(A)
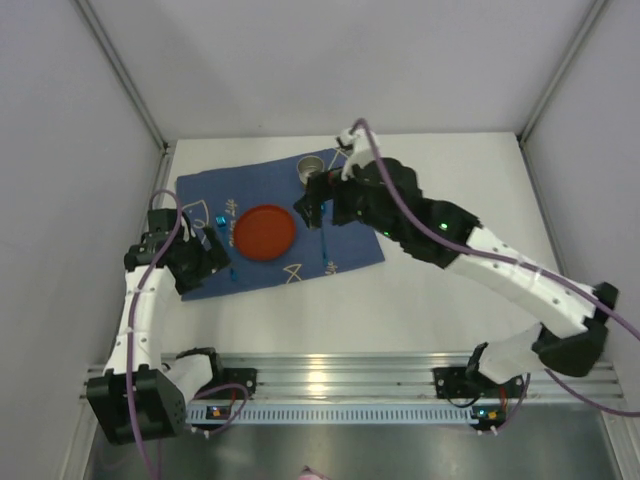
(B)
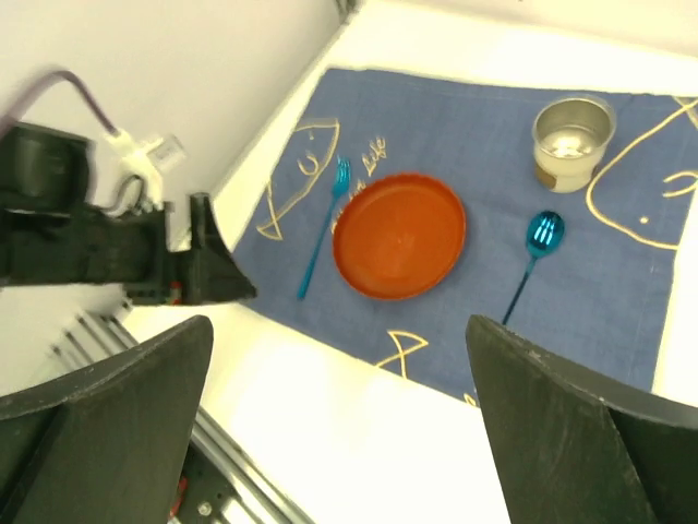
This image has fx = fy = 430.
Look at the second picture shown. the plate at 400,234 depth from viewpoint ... 55 centimetres
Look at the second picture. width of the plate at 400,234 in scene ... 17 centimetres
